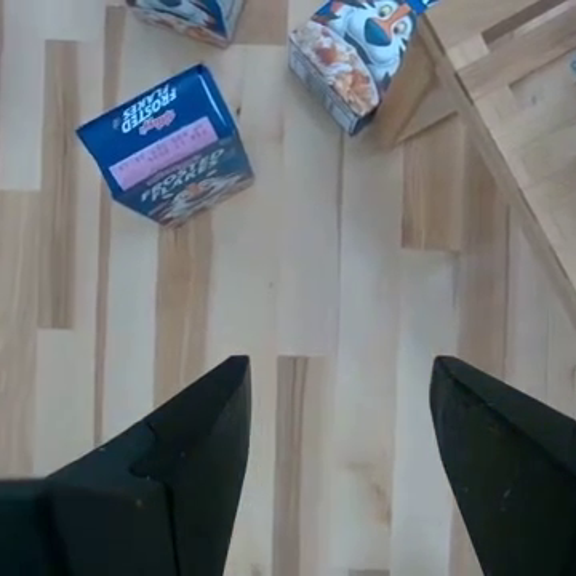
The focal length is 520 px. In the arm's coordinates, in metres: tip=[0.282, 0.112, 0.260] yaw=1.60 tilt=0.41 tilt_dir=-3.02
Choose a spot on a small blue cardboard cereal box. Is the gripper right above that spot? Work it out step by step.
Small blue cardboard cereal box: at (162, 143)
Where the gripper would land: (320, 334)
Offset right in the image ≈ -0.077 m
Offset up in the image ≈ 0.095 m
Image right, in the arm's axes = (cos(yaw), sin(yaw)) = (cos(1.60), sin(1.60)) = (-0.029, 1.000)
Image up, in the arm's axes = (-sin(yaw), cos(yaw)) = (-1.000, -0.029)
Move = offset right × image right + offset up × image up = -0.077 × (-0.029, 1.000) + 0.095 × (-1.000, -0.029) = (-0.093, -0.080) m
Goal = tip + move = (0.282, 0.112) + (-0.093, -0.080) = (0.189, 0.032) m
Distance to move = √((-0.093)² + (-0.080)²) = 0.123 m
Lined up (within 0.02 m)? 0.123 ≥ 0.02, so no
